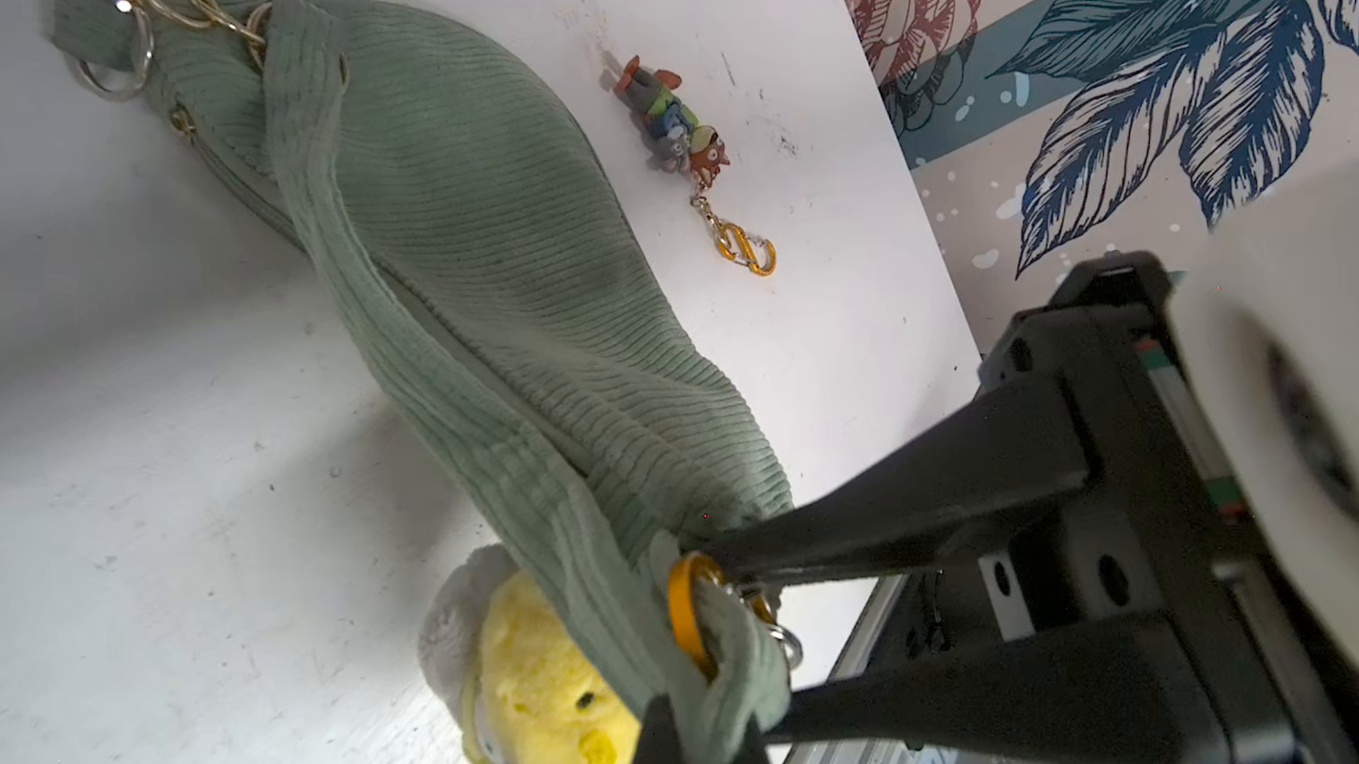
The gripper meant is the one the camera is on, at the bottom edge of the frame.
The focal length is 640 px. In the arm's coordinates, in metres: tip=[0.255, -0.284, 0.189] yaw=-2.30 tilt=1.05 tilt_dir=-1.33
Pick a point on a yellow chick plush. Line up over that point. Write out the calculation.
Yellow chick plush: pixel (556, 719)
Going straight down, the gripper lands at: (331, 658)
Error right in the picture ≈ 0.011 m
Error up in the picture ≈ -0.006 m
Picture right, in the arm's axes = (cos(yaw), sin(yaw)) = (cos(-2.30), sin(-2.30)) = (-0.666, -0.746)
Picture up, in the arm's axes = (-sin(yaw), cos(yaw)) = (0.746, -0.666)
Move = error right × picture right + error up × picture up = 0.011 × (-0.666, -0.746) + (-0.006) × (0.746, -0.666) = (-0.012, -0.004) m
New position = tip + move = (0.255, -0.284) + (-0.012, -0.004) = (0.243, -0.288) m
Distance to move = √((-0.012)² + (-0.004)²) = 0.013 m
Already lined up (within 0.02 m)? 0.013 < 0.02, so yes
